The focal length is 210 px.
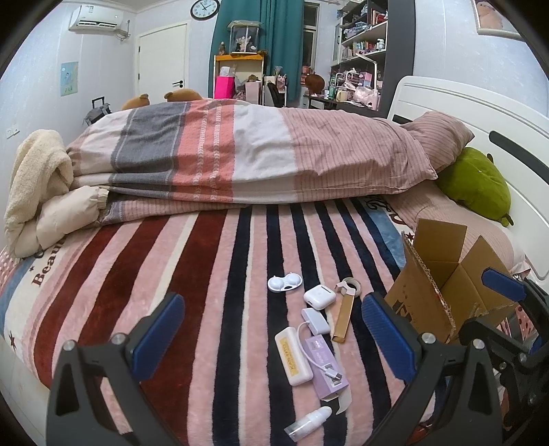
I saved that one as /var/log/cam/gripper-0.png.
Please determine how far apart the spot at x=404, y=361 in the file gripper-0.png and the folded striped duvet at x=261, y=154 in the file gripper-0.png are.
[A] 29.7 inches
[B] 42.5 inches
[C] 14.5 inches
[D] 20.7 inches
D
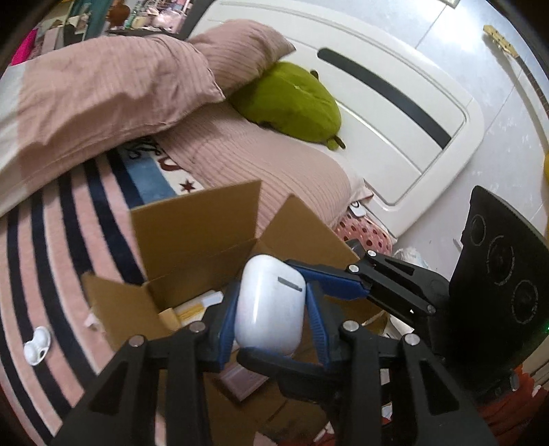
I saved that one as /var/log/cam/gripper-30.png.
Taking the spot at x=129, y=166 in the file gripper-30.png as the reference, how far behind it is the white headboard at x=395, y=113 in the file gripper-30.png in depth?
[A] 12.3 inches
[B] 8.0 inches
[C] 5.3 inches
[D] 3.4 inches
C
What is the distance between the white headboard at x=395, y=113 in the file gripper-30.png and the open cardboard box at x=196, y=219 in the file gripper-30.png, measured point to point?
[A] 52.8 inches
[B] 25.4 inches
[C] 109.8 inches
B
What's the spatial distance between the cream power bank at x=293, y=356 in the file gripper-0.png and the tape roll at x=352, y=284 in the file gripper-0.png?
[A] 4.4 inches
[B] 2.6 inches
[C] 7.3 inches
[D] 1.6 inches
C
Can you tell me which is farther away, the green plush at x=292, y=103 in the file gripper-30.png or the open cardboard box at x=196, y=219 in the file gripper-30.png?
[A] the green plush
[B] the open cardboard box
A
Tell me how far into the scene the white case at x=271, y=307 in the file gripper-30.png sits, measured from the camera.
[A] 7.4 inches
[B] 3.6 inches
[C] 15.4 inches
B
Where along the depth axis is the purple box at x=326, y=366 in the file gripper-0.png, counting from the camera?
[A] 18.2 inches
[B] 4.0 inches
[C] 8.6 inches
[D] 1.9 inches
C
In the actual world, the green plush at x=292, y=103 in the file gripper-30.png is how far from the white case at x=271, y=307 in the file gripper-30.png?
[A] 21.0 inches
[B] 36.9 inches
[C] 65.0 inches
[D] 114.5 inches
A
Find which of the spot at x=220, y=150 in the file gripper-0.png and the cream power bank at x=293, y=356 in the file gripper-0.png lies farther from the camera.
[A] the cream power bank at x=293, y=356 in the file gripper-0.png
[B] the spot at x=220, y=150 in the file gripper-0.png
B
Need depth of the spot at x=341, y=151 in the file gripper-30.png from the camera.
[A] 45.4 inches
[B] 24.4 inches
B
